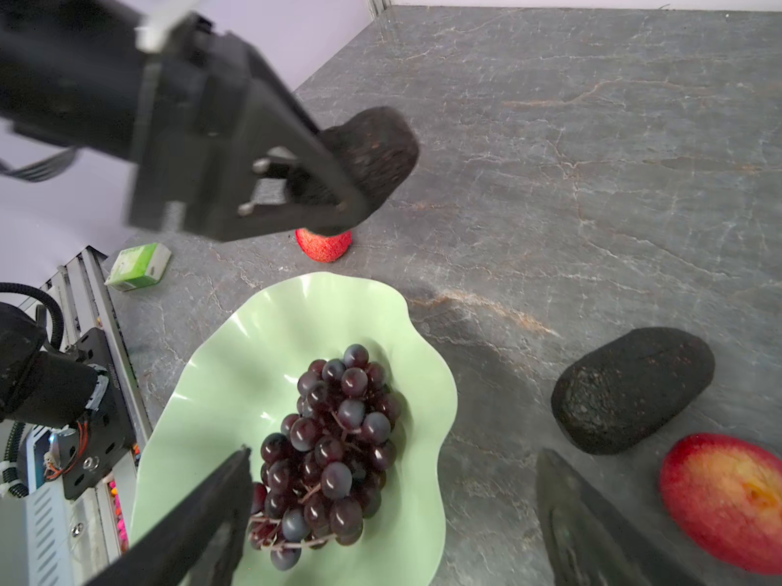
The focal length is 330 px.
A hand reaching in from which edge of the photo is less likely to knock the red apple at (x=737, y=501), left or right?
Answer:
Left
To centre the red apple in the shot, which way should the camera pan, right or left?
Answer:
Right
